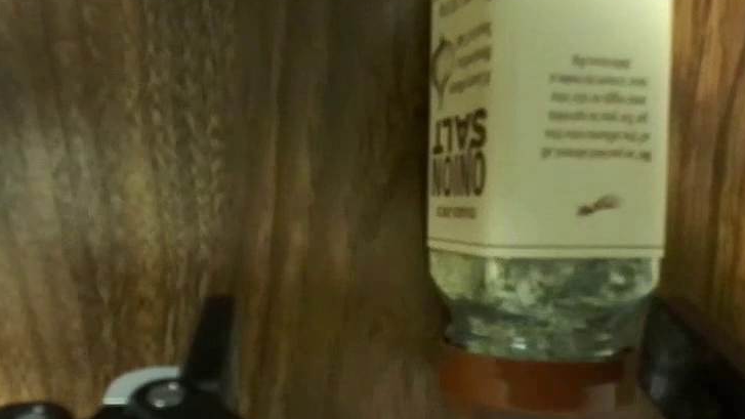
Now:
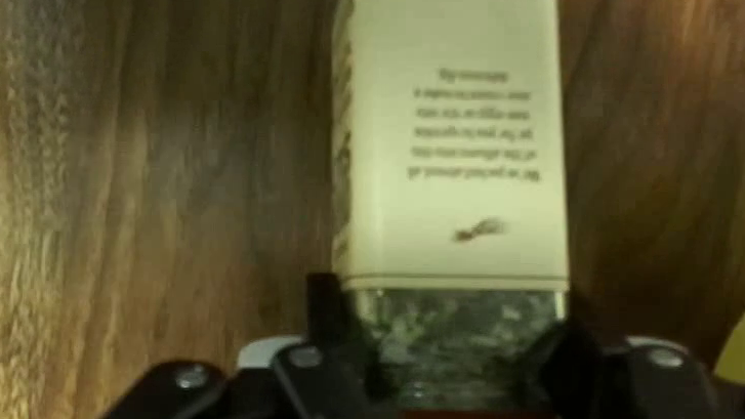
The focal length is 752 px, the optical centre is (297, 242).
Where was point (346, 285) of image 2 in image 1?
moved
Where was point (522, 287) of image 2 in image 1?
moved
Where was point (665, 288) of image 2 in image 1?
out of view
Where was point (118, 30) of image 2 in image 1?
[273, 38]
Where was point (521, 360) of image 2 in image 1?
moved
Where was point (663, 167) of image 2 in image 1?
out of view
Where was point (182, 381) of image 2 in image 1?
on the gripper
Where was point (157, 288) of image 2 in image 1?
[329, 329]
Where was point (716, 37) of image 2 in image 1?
out of view
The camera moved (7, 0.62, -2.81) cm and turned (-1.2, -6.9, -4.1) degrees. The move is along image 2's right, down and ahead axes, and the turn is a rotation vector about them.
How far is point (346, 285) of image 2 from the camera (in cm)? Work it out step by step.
Match in image 1: it moved, so can't triangulate
Estimated depth ≈ 14.3 cm
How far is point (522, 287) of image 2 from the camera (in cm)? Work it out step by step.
Match in image 1: it moved, so can't triangulate
Estimated depth ≈ 14.0 cm
